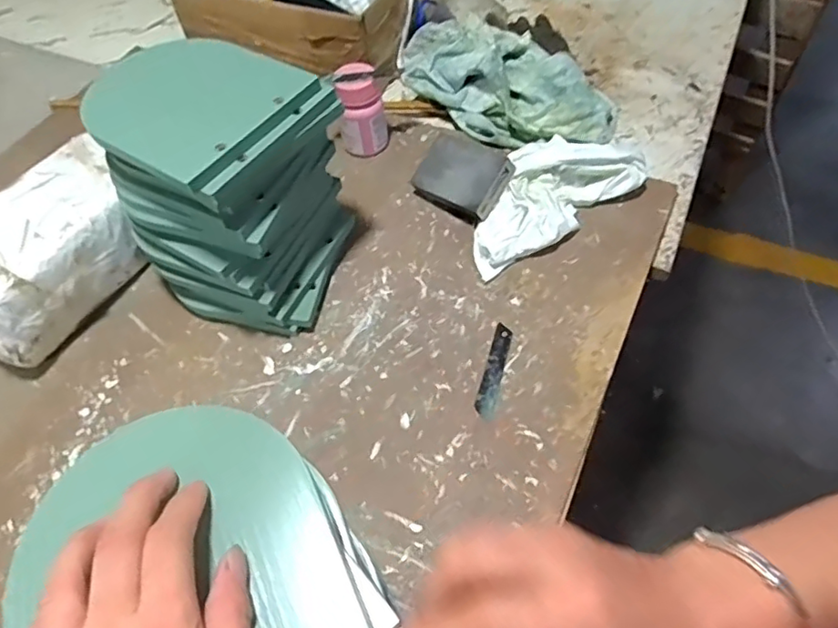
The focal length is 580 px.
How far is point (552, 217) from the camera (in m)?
0.63
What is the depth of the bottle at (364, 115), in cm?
70.9
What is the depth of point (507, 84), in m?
0.71
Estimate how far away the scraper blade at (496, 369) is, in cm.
54.7
